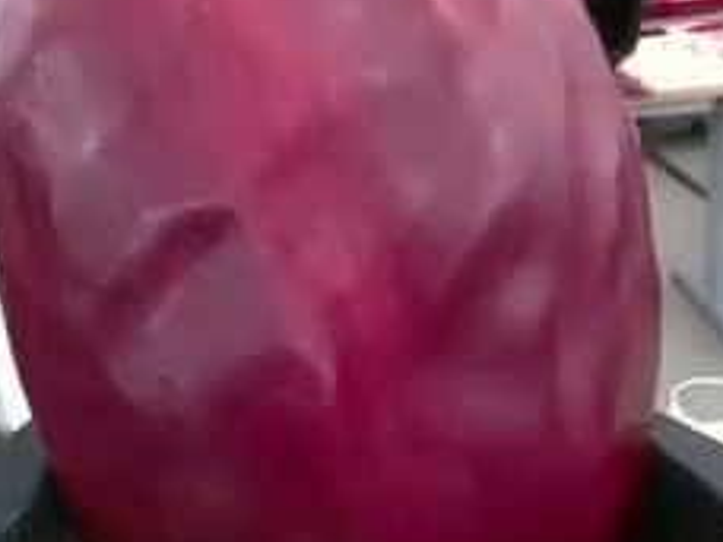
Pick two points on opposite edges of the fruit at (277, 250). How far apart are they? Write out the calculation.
Real size ~ 5.8 cm
Edge pixels: (9, 323), (639, 153)
Apparent size = sqrt((639 - 9)**2 + (323 - 153)**2) = 653 px
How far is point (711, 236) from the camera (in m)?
2.82
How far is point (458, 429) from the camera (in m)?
0.08
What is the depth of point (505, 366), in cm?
8.4
